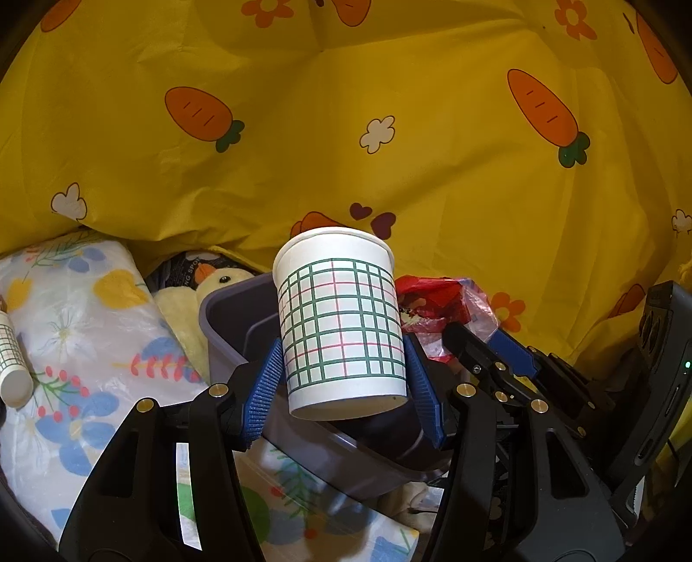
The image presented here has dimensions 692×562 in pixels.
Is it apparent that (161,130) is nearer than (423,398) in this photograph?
No

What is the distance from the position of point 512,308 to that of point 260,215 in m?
0.506

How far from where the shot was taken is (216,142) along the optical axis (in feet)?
1.252

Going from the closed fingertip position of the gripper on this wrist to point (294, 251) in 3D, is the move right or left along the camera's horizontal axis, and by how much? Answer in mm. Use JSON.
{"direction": "left", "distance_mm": 22}

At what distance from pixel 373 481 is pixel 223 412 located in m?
0.141

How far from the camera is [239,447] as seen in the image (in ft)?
0.201

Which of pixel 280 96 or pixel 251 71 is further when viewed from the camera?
pixel 280 96

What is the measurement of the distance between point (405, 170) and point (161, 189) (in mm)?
400

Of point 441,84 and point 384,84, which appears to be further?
point 384,84

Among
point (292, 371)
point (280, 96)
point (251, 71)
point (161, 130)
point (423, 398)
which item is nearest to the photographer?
point (423, 398)

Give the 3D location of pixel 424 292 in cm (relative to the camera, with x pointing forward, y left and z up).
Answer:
(16.1, -5.1, -1.1)

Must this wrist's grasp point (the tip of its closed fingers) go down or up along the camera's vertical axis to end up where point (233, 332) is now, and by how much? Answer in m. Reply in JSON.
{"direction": "down", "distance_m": 0.023}

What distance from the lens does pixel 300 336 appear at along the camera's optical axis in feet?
0.342

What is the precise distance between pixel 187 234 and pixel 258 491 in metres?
0.437

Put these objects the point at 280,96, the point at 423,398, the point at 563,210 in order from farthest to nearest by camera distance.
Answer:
1. the point at 280,96
2. the point at 563,210
3. the point at 423,398

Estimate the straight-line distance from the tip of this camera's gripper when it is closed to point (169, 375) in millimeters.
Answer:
187

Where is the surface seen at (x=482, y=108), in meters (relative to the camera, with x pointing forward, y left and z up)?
(0.285, -0.202, 0.242)

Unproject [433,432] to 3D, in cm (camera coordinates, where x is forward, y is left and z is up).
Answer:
(6.5, -2.7, -4.7)

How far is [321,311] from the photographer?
10.5 cm

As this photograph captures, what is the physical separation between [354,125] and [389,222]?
6.88 inches

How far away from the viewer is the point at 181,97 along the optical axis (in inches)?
11.17

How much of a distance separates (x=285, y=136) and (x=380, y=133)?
0.602ft

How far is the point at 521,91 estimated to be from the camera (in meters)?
0.243

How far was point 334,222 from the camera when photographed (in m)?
0.440

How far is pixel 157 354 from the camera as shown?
20.8 centimetres

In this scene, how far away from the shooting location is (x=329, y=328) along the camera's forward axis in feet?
0.331

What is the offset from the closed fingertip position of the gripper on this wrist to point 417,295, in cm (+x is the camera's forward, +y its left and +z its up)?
(3.2, -4.8, 2.2)
